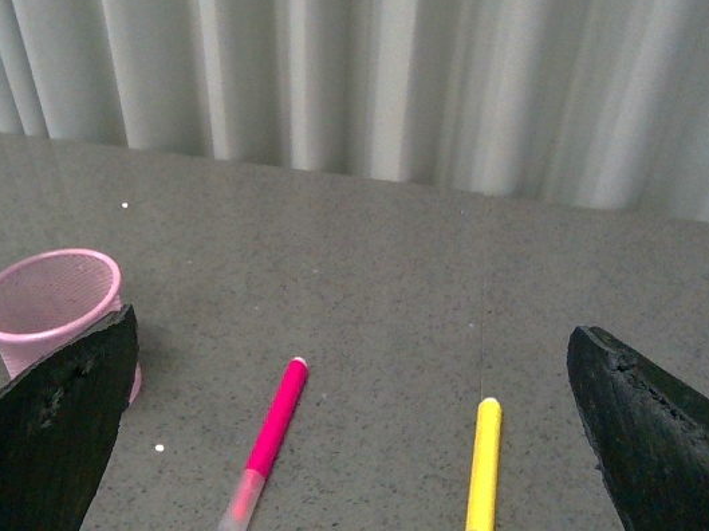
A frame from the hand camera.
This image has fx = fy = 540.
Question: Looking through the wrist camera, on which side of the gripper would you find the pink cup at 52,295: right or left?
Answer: left

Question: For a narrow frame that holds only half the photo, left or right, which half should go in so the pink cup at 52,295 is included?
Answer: left

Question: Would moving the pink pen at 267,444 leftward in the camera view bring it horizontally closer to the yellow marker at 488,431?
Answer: no

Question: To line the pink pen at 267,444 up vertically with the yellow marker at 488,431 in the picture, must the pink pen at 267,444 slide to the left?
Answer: no

